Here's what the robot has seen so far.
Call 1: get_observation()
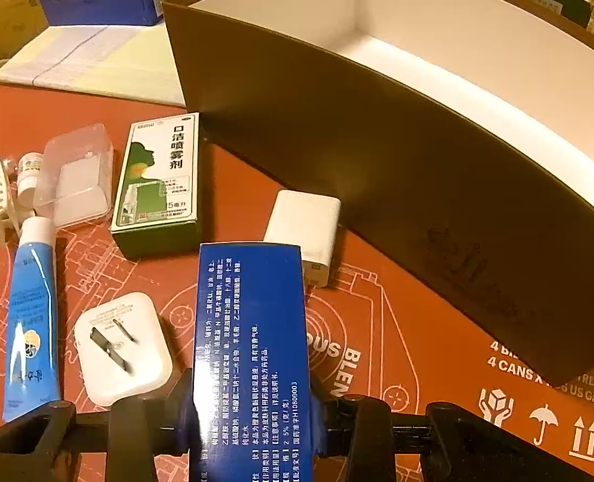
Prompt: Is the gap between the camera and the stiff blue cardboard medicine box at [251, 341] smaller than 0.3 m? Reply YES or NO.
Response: YES

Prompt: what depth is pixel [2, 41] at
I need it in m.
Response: Around 1.010 m

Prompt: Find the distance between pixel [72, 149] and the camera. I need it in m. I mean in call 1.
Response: Around 0.287 m

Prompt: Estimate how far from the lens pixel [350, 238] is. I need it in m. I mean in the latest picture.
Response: Around 0.262 m

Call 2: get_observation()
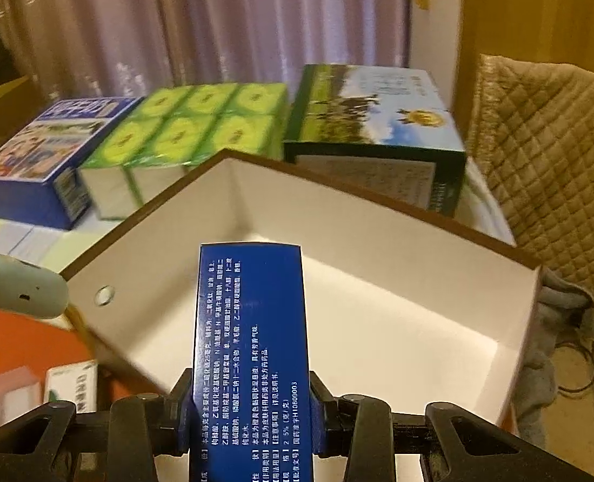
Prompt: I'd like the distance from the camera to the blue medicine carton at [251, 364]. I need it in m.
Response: Around 0.110 m

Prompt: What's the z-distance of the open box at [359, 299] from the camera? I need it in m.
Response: Around 0.417 m

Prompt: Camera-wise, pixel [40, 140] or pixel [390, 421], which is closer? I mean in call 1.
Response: Pixel [390, 421]

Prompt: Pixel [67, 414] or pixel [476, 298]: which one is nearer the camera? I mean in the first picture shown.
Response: Pixel [67, 414]

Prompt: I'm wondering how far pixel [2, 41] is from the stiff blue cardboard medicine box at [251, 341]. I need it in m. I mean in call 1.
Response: Around 1.530 m

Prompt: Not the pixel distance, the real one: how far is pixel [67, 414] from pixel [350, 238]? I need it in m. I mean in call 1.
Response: Around 0.210 m

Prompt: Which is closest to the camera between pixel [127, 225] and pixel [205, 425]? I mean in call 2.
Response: Pixel [205, 425]

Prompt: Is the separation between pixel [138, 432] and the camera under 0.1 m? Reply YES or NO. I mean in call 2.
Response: YES

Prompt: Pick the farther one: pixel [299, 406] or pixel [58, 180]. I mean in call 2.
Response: Pixel [58, 180]

